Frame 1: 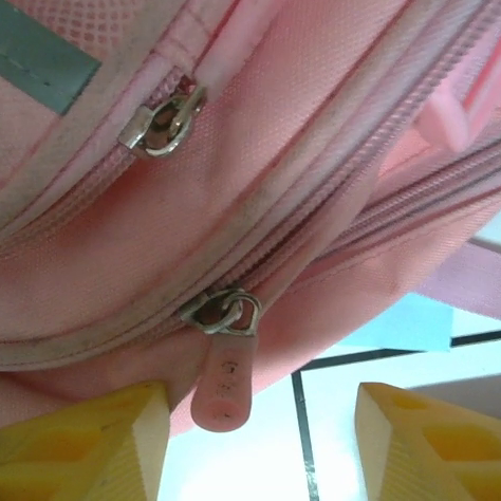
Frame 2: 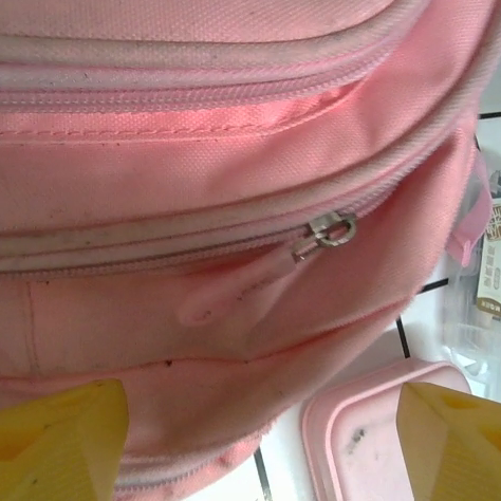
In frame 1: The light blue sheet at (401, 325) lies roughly 0.089 m from the fingertips.
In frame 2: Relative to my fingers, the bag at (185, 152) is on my left.
